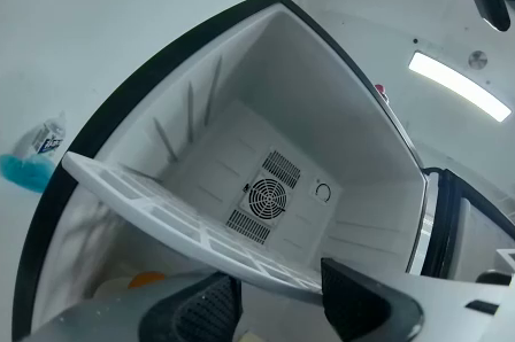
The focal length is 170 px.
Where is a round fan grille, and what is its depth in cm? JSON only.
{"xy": [266, 199], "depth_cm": 32.8}
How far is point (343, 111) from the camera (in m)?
0.242
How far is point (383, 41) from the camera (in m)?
1.529
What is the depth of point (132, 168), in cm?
12.5
